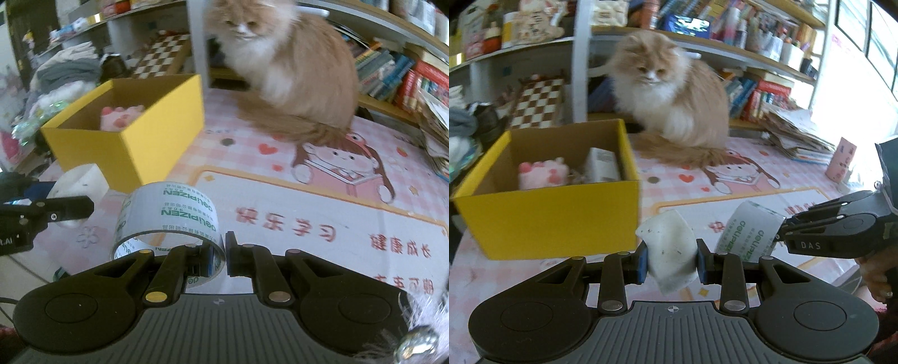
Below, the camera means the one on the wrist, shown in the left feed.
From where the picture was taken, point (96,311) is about 0.04 m away.
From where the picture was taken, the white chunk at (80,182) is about 0.15 m away.
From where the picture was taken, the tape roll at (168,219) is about 0.11 m away.
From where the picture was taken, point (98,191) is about 0.16 m away.
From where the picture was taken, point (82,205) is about 0.14 m away.
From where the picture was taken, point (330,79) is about 0.31 m away.
